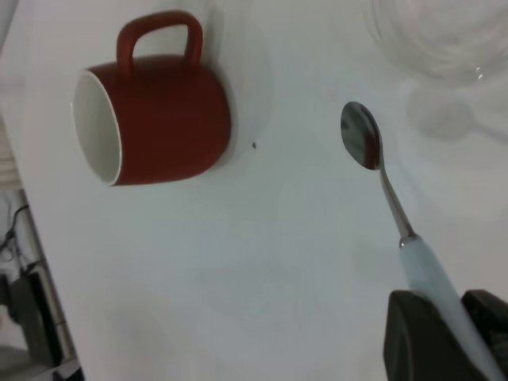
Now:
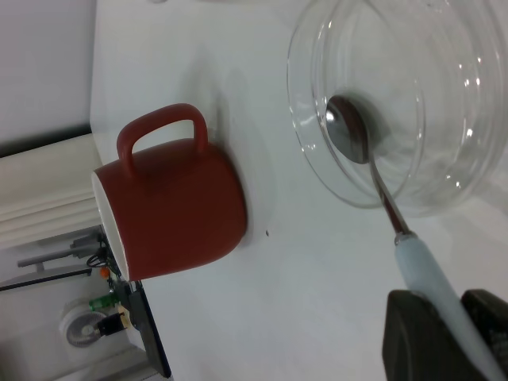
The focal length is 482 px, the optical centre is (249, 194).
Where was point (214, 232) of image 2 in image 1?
[201, 145]
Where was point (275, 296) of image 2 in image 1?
[254, 209]
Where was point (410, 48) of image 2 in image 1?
out of view
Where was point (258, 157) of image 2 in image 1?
[256, 67]
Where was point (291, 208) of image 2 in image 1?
[292, 110]
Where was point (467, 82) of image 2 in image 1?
out of view
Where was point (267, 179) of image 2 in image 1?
[264, 88]
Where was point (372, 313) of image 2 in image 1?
[375, 189]
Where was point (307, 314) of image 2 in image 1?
[293, 216]
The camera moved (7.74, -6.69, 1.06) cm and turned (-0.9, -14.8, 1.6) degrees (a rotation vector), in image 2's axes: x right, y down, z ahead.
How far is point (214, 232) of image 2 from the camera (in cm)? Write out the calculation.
Match in image 1: (201, 145)
Lens distortion: small
Corrected for the turn = (201, 145) rotated by (0.9, 14.8, -1.6) degrees = (325, 137)
Parallax in x = 325 - 214 = 111 px
Pixels from centre = 325 - 249 = 76 px
Depth = (focal length · move right - pixels from centre · move ahead) / parallax = (482 · 7.74 - 76 · 1.06) / 111 = (3730.68 - 80.56) / 111 = 3650.12 / 111 = 32.9 cm
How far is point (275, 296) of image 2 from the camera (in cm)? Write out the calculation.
Match in image 1: (254, 209)
Lens distortion: small
Corrected for the turn = (254, 209) rotated by (0.9, 14.8, -1.6) degrees = (382, 200)
Parallax in x = 382 - 275 = 107 px
Pixels from centre = 382 - 249 = 133 px
Depth = (focal length · move right - pixels from centre · move ahead) / parallax = (482 · 7.74 - 133 · 1.06) / 107 = (3730.68 - 140.98) / 107 = 3589.7 / 107 = 33.5 cm
